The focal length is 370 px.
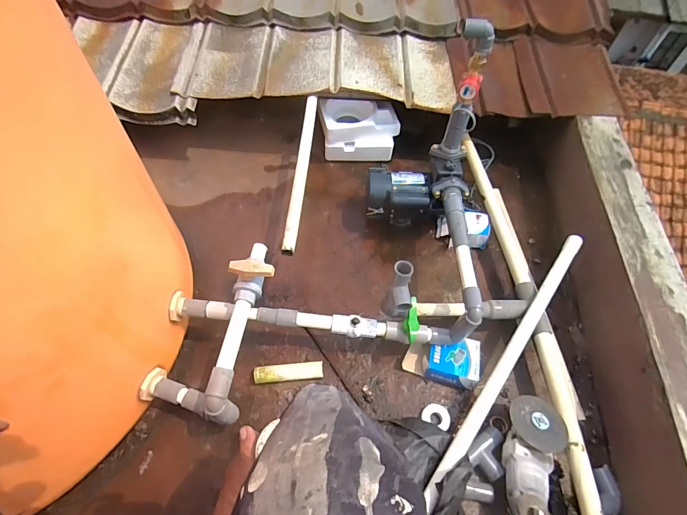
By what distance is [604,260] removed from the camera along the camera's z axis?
0.768m

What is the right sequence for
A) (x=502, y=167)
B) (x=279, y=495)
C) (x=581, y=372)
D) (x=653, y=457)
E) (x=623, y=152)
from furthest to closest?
(x=502, y=167) > (x=623, y=152) > (x=581, y=372) > (x=653, y=457) > (x=279, y=495)

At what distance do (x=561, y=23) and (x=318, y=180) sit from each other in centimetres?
88.4

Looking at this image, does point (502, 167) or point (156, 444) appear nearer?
point (156, 444)

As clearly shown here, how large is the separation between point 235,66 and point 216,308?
0.727 m

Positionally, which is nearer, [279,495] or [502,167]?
[279,495]

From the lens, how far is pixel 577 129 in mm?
949

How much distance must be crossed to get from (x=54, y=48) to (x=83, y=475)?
643 mm

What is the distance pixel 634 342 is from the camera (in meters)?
0.658

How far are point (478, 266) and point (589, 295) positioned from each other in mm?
236

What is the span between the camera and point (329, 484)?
0.734 feet

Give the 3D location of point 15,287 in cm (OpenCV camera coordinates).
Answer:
(-34.6, 3.1, 38.9)

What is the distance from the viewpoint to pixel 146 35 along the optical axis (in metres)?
1.084

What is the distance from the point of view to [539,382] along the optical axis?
0.761 metres

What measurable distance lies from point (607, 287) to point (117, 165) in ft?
2.983

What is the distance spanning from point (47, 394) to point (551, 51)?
1411 millimetres

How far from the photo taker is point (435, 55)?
1.098 metres

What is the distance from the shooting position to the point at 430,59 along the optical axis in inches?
42.76

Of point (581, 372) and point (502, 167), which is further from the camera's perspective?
point (502, 167)

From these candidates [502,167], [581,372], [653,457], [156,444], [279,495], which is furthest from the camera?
[502,167]

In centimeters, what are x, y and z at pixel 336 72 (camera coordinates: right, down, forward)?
(-2.0, -49.7, 99.0)

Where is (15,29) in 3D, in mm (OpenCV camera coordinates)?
(-308, -214, 346)

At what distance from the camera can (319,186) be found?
104.6 cm
